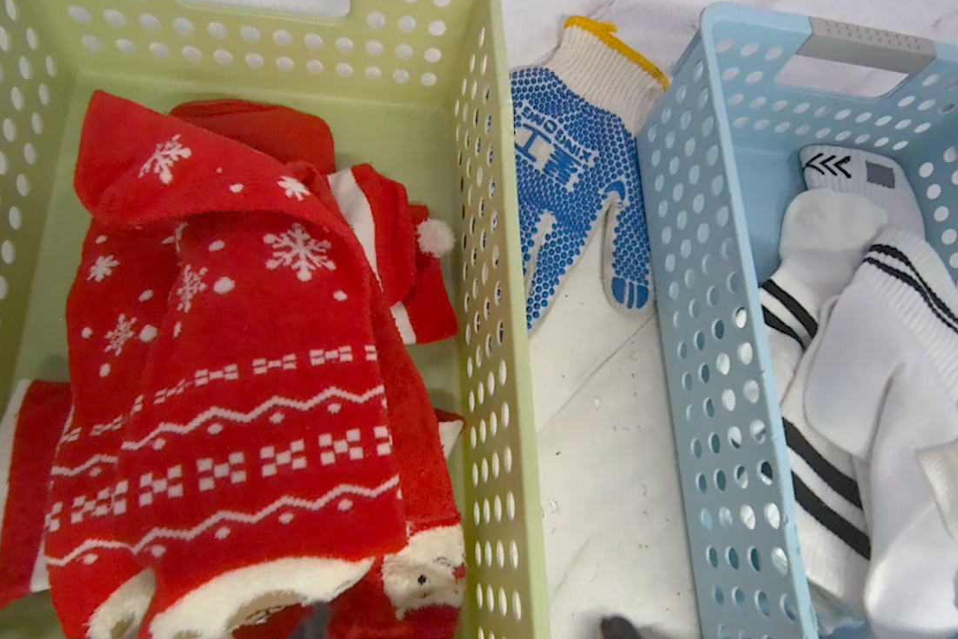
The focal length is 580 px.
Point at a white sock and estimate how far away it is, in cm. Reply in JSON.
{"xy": [852, 171], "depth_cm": 36.0}
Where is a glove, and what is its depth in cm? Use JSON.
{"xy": [587, 95], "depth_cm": 34.9}
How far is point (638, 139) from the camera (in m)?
0.34
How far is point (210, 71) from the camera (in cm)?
29.7
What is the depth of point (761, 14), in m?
0.28
